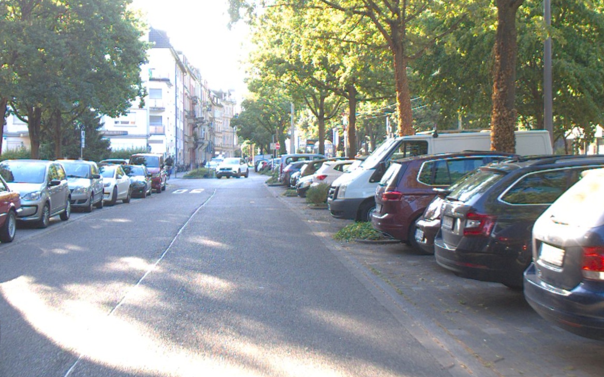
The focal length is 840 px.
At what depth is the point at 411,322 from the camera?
27.0 feet

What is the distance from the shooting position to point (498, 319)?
8.26 metres

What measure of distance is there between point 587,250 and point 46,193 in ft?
48.7

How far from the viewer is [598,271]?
20.0 feet

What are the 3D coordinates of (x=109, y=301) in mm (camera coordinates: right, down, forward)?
(-2057, 1155, 8869)

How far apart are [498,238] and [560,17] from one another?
25.2 metres

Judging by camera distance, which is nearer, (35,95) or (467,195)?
(467,195)

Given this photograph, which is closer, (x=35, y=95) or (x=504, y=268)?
(x=504, y=268)

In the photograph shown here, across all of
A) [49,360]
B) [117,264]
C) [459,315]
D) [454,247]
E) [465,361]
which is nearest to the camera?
[49,360]

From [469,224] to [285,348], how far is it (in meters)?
2.79

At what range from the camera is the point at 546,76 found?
29078 mm

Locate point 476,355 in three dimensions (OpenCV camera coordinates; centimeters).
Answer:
(140, 128, 686)

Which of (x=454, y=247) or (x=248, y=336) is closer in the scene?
(x=248, y=336)

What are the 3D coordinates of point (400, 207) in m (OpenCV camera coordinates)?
(1.59, 0.28, 13.64)

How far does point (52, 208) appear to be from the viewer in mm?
19191

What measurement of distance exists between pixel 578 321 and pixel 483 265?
2.44m

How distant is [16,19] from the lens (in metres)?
43.0

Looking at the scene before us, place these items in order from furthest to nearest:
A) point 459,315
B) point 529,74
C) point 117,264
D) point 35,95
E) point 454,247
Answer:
point 35,95 > point 529,74 > point 117,264 > point 454,247 > point 459,315

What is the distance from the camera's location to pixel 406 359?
22.1 feet

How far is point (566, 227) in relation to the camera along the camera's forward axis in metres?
6.31

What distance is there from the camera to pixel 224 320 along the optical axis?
8.06m

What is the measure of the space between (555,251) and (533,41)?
24.8 meters

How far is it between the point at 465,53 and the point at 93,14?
17.6 m
